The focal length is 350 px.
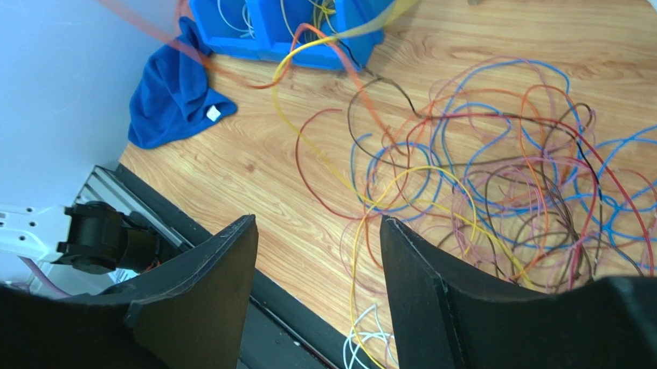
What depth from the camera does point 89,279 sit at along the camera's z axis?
24.58 inches

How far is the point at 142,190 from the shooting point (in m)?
0.646

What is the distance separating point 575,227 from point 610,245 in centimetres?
2.8

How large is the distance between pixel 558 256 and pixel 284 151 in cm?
35.1

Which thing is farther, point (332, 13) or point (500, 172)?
point (332, 13)

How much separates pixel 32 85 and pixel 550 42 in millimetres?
807

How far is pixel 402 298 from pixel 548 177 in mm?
307

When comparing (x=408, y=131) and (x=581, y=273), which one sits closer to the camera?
(x=581, y=273)

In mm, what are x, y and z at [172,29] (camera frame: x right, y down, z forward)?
(-343, -342, 749)

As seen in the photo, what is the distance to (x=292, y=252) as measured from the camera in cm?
44.8

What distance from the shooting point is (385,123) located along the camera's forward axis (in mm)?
445

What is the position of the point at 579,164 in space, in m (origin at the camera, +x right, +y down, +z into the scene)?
(0.238, -0.019, 0.334)

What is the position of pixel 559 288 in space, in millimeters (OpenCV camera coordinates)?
(204, 92, 310)

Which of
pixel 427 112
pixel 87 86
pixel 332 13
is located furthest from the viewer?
pixel 87 86

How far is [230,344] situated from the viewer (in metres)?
0.106

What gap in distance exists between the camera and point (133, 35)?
0.695 metres

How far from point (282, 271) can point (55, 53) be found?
23.03 inches

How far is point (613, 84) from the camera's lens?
1.124 feet

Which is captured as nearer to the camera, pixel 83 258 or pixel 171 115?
pixel 83 258

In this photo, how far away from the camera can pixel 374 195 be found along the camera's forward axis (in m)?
0.421

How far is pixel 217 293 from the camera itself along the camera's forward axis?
9.2cm

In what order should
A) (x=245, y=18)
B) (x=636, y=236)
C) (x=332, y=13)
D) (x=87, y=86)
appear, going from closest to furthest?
(x=636, y=236) < (x=332, y=13) < (x=245, y=18) < (x=87, y=86)

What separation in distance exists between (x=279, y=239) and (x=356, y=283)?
0.406 feet
